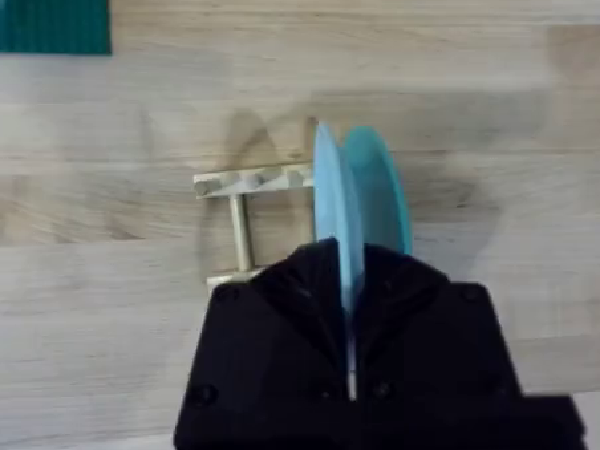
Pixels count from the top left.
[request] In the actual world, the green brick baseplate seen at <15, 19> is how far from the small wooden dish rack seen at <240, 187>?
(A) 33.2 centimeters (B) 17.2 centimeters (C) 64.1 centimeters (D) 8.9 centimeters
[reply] (B)
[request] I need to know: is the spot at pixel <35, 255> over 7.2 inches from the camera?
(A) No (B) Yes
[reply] (B)
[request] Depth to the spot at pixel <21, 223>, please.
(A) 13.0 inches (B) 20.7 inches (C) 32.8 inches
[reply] (A)
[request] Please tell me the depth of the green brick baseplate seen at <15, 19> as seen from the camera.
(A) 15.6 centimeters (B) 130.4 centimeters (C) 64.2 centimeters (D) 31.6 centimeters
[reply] (D)
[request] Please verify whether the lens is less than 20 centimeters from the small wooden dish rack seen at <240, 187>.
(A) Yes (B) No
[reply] (B)
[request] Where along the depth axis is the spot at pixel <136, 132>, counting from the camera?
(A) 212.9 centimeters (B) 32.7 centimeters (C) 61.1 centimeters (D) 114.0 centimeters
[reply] (B)
